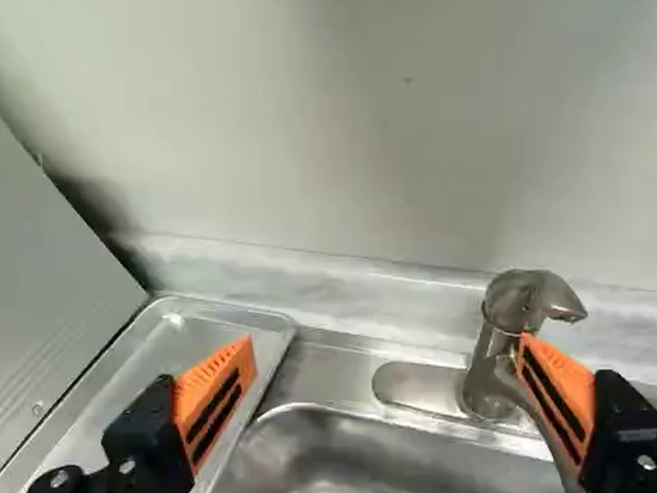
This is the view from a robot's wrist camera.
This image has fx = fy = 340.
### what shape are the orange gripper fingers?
they're wedge-shaped, narrowing toward the tips.

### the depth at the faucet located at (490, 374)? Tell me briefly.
That's 26.7 cm.

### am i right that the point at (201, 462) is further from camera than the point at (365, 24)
no

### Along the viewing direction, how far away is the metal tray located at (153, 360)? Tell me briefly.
Looks like 48.9 cm.

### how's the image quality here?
it's a bit soft and grainy, but the main things are still easy to make out.

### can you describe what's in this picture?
a gripper with two orange fingers is held over a metal sink with a tap, with a shallow metal tray to the left and a plain pale wall behind.

